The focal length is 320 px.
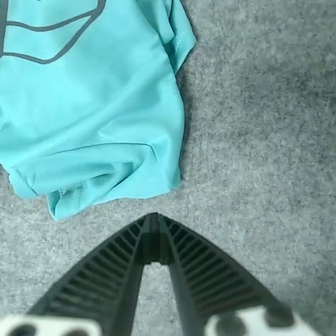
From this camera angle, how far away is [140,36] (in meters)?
0.19

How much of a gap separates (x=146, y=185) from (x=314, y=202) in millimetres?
123

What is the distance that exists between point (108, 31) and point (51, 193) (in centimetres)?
12.8

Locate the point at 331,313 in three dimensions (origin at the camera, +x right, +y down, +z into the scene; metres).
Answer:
(0.126, 0.112, 0.240)

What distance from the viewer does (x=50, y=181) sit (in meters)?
0.23

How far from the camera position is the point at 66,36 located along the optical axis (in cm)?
18.7

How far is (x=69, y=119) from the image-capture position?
0.21 m

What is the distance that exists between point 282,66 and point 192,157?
8.9 centimetres

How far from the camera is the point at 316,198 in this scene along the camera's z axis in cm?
22.9

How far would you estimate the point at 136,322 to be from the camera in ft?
0.86

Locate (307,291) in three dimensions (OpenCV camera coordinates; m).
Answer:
(0.107, 0.095, 0.240)

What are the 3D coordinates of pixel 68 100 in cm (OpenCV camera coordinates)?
(-6.5, -4.4, 20.8)

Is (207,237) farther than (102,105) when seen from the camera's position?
Yes

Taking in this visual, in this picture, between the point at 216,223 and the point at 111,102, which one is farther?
the point at 216,223

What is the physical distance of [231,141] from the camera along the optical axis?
0.23 m

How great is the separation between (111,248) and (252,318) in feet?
0.17

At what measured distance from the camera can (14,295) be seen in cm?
27.5

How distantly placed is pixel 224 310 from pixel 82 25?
0.17m

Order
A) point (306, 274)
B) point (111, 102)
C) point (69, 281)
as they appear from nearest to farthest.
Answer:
point (69, 281)
point (111, 102)
point (306, 274)

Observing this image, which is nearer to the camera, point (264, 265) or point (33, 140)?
point (33, 140)

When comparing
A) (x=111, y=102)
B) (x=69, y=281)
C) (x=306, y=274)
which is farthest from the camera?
(x=306, y=274)

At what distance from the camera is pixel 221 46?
0.721 feet

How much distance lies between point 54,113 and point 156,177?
8.1 cm
